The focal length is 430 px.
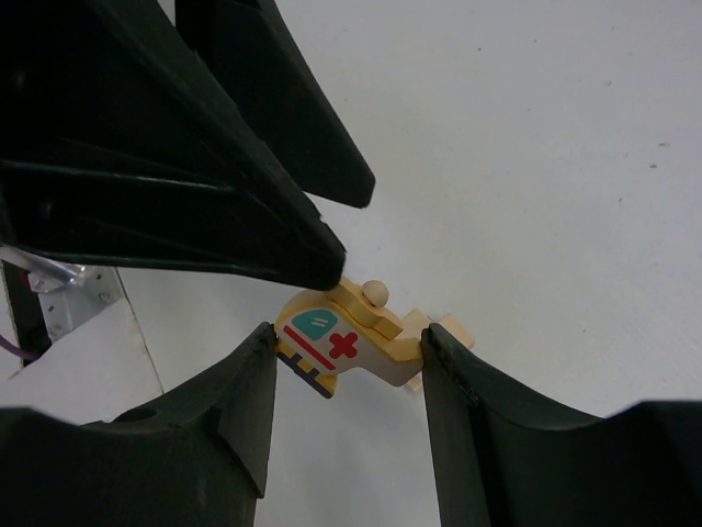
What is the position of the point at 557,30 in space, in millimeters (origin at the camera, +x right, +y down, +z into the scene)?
(226, -265, 479)

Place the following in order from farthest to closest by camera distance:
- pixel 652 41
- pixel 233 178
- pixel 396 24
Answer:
pixel 396 24
pixel 652 41
pixel 233 178

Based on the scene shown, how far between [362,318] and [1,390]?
47.8cm

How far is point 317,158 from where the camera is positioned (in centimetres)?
15.7

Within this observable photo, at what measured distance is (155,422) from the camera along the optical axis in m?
0.070

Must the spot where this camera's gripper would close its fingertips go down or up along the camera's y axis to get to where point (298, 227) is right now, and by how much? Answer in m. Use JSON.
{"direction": "up", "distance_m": 0.033}

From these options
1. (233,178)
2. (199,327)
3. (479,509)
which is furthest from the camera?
(199,327)

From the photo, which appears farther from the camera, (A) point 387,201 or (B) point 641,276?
(A) point 387,201

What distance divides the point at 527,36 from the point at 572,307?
1.062 feet

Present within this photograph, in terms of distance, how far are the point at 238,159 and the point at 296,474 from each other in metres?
0.308

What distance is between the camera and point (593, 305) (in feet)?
1.139

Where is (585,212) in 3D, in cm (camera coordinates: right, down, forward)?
(20.4, -4.8, 38.2)

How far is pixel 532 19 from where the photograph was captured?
494mm

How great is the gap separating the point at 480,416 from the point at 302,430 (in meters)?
0.302

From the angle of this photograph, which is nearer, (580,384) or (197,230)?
(197,230)

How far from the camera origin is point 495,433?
7.3 centimetres

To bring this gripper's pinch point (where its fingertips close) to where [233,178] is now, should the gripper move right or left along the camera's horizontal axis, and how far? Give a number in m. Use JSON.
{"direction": "left", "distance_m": 0.028}

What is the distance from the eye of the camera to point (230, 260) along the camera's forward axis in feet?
0.387

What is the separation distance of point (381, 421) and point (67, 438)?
324mm

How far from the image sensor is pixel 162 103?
0.094 meters

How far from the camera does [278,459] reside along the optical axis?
1.144 ft

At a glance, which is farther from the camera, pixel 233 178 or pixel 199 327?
pixel 199 327

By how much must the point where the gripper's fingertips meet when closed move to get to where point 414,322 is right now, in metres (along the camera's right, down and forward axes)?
(0.038, 0.011, 0.119)

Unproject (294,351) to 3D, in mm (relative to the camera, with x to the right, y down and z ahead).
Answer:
(-20, 28, 142)

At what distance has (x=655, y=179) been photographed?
0.381 metres

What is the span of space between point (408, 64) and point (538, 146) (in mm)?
187

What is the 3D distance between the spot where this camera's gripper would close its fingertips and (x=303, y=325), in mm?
19
